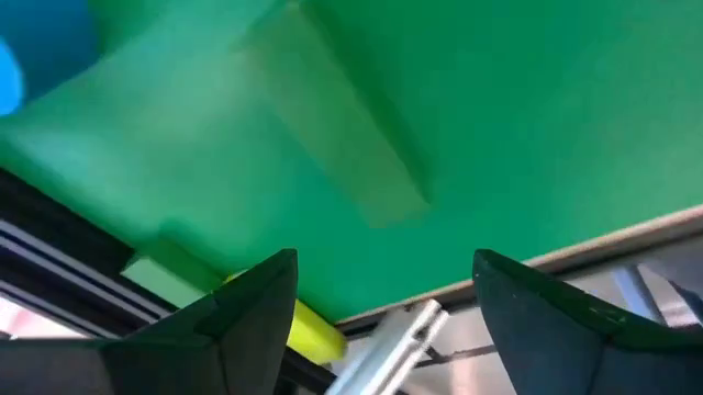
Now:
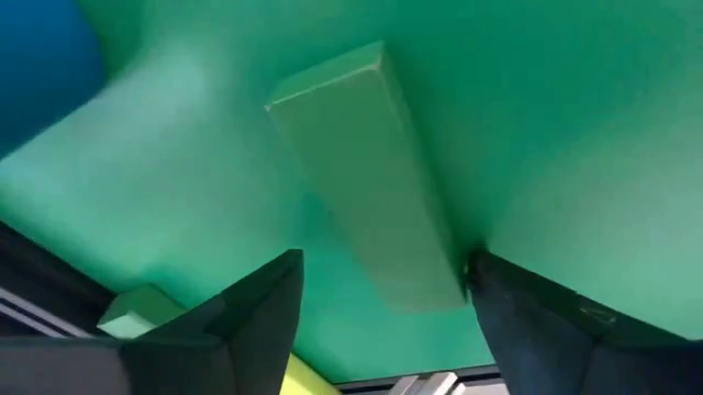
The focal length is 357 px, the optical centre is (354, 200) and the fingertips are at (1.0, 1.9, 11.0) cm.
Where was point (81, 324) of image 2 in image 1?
[105, 271]
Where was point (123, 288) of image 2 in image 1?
[141, 244]
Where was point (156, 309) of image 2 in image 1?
[170, 257]
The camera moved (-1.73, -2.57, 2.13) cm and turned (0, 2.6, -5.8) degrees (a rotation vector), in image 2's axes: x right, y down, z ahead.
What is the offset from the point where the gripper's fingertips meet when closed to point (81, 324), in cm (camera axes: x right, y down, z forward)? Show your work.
Same point in image 1: (105, 271)
Lens distortion: small
Without the rotation = (105, 271) rotated by (0, -2.6, 5.8) degrees = (74, 246)
Shift in y = 246 - 324 = -78 px
Pixels from centre = 246 - 200 = 46 px
Depth = (focal length * move down - pixels from centre * move ahead) / shift = (357 * (-2.57) - 46 * 2.13) / (-78) = (-917.49 - 97.98) / (-78) = -1015.47 / (-78) = 13.0 cm
Right of the camera: about -10.1 cm
Down from the camera: about 4.6 cm
From the fingertips = (right, down, depth) - fingertips = (-10.1, 4.6, 13.0) - (1.0, 1.9, 11.0) = (-11.1, 2.7, 2.0) cm
Between the fingers? no
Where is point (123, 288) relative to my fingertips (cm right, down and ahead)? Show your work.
Same point in image 1: (141, 244)
Lens distortion: small
Without the rotation = (141, 244) rotated by (0, -2.6, 5.8) degrees = (115, 222)
Shift in y = 222 - 288 = -66 px
Pixels from centre = 222 - 200 = 22 px
Depth = (focal length * move down - pixels from centre * move ahead) / shift = (357 * (-2.57) - 22 * 2.13) / (-66) = (-917.49 - 46.86) / (-66) = -964.35 / (-66) = 14.6 cm
Right of the camera: about -9.6 cm
Down from the camera: about 3.6 cm
From the fingertips = (right, down, depth) - fingertips = (-9.6, 3.6, 14.6) - (1.0, 1.9, 11.0) = (-10.6, 1.7, 3.6) cm
Between the fingers? no
